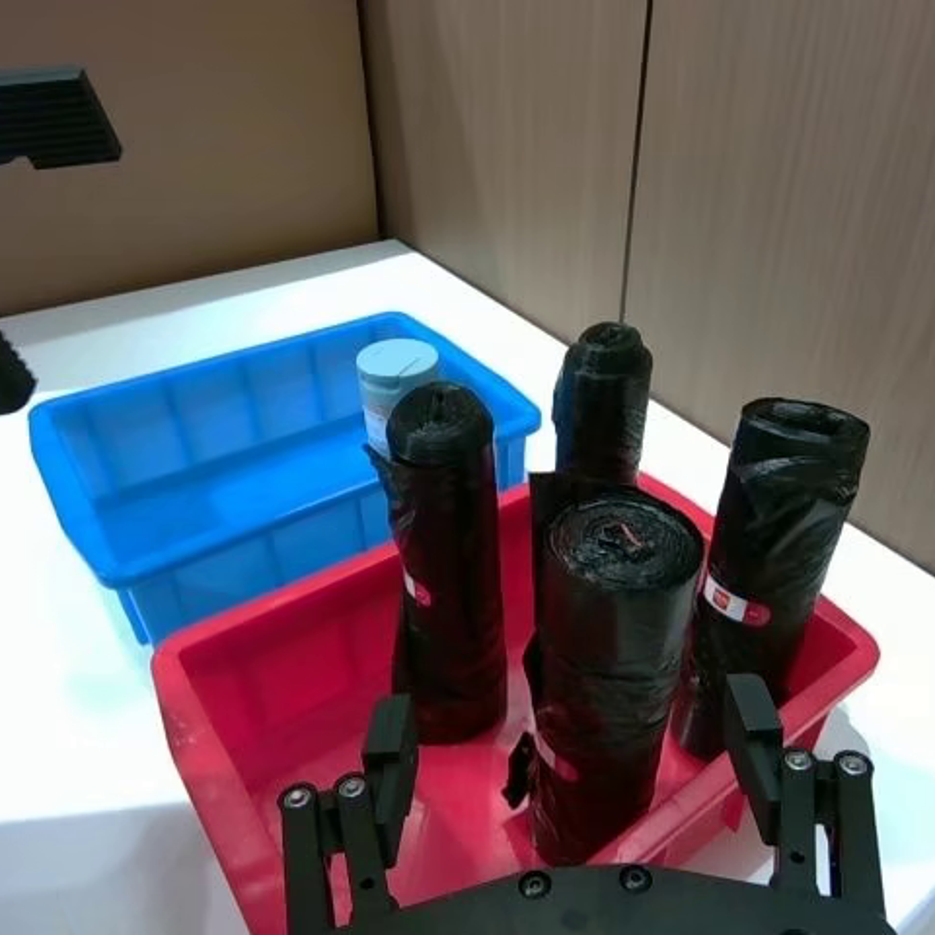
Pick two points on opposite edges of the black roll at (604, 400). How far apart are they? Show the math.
Actual size ≈ 4.0 cm
Edge pixels: (554, 394), (644, 406)
Size in the image = √((644 - 554)² + (406 - 394)²) = 91 px
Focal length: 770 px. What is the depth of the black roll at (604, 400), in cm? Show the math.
Depth = focal length · actual size / size in the image = 770 · 4.0 / 91 = 33.8 cm
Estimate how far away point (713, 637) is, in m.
0.309
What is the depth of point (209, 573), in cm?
35.7
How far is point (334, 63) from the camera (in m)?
0.750
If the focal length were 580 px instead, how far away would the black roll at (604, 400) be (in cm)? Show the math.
Depth = focal length · actual size / size in the image = 580 · 4.0 / 91 = 25.5 cm
